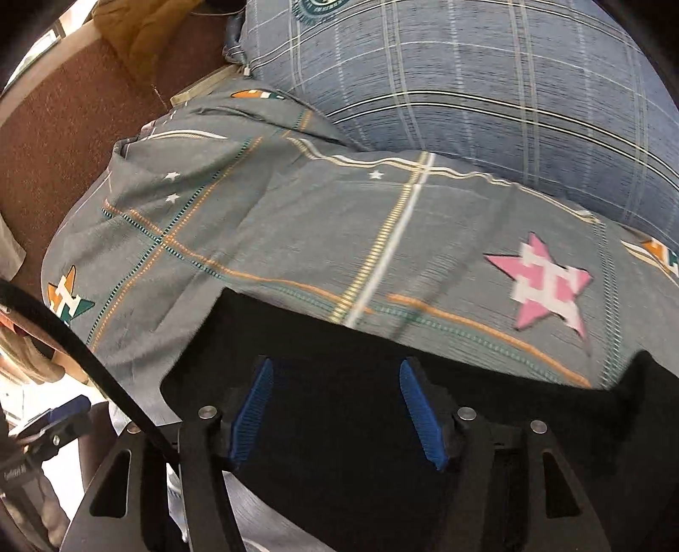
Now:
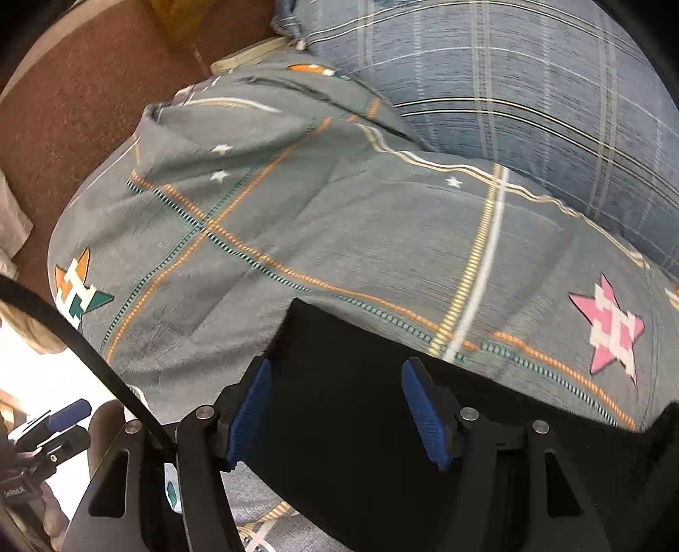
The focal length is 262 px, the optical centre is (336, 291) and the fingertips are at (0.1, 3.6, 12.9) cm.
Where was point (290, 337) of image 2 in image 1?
[217, 317]
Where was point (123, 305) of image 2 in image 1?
[101, 308]
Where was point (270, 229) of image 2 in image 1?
[215, 237]
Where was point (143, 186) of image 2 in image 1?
[114, 212]
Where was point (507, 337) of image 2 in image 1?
[405, 299]
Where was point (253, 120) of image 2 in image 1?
[199, 148]
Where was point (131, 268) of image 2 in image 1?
[107, 279]
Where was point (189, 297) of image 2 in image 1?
[151, 298]
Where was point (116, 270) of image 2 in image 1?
[96, 281]
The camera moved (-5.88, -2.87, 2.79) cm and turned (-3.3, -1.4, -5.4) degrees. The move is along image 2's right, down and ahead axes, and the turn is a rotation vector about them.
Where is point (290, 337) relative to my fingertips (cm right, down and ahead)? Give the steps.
Match in image 1: (217, 317)
Lens distortion: too large to triangulate
Depth by eye ~ 16.4 cm
Right of the camera = (x - centre x) * depth / focal length = (290 - 336) * 16.4 / 262 = -2.9 cm
Down from the camera = (y - centre y) * depth / focal length = (337 - 291) * 16.4 / 262 = 2.9 cm
From the fingertips = (right, down, depth) - fingertips = (-2.9, 2.9, 16.4) - (0.1, 3.6, 12.9) = (-3.0, -0.7, 3.5) cm
Between the fingers? no
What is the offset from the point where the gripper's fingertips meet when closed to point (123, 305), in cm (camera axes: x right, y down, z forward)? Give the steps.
Match in image 1: (101, 308)
Lens distortion: too large to triangulate
Depth by eye ~ 17.1 cm
Right of the camera ~ -18.4 cm
Down from the camera ~ 1.2 cm
From the fingertips = (right, down, depth) - fingertips = (-18.4, 1.2, 17.1) - (0.1, 3.6, 12.9) = (-18.5, -2.4, 4.2) cm
Between the fingers? no
